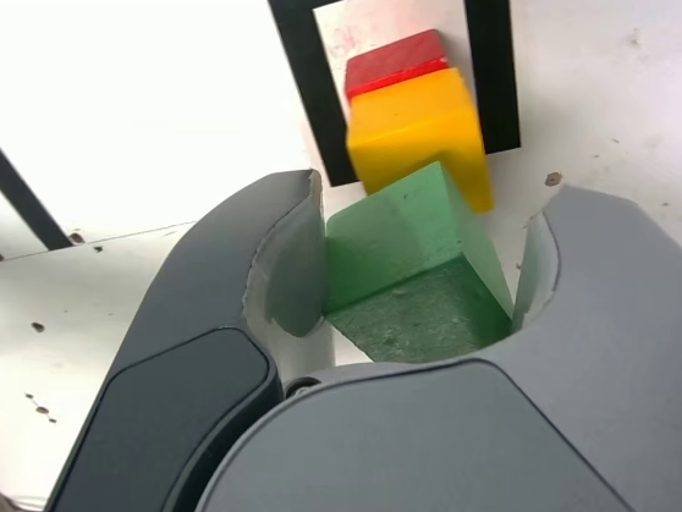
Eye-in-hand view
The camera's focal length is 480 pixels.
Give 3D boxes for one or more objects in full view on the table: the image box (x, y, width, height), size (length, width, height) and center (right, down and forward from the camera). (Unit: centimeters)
- red block: [345, 29, 104, 72]; [3.9, 0.6, 4.0]; [2.1, -8.0, 18.9] cm

